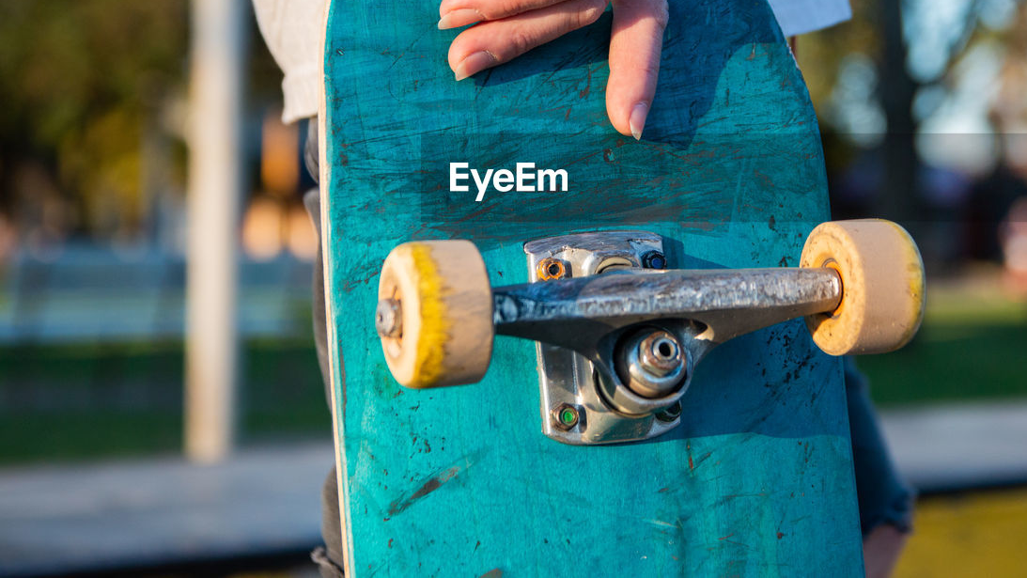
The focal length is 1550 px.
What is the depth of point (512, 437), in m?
0.63
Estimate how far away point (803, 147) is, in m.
0.69
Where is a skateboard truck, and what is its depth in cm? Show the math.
Pixel: (636, 316)
Endpoints: (381, 335), (920, 296)
Size in the image = √((920 − 381)² + (335 − 296)²) = 540 px
Actual size ≈ 20.5 cm
Depth = focal length × actual size / size in the image = 1550 × 20.5 / 540 = 58.8 cm
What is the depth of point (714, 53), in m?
0.69
